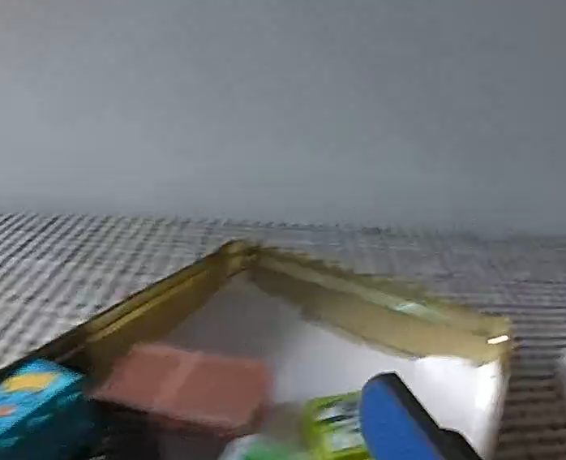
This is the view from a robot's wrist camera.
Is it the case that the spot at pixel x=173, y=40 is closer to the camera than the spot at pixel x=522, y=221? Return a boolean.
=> True
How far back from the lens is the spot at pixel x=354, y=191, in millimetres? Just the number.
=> 507
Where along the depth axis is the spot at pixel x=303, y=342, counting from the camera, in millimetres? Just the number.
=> 298
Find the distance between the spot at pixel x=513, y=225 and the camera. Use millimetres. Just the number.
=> 530
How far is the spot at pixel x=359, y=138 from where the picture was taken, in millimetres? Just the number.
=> 488
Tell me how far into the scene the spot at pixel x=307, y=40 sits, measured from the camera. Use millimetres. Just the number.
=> 450
